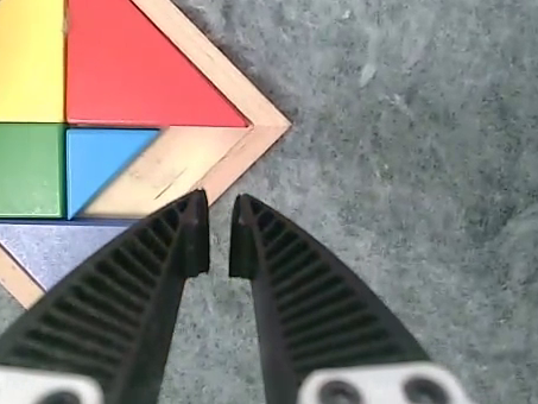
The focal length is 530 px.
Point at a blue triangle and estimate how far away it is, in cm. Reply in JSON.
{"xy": [100, 153], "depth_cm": 20.3}
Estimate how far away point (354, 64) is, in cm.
20.8
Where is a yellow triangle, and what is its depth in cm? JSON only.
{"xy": [2, 75], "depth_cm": 20.2}
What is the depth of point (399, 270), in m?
0.208
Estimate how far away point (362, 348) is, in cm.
8.3
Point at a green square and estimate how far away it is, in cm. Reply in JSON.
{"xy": [16, 158], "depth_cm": 20.2}
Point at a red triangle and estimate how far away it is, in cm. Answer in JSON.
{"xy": [130, 76], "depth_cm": 20.2}
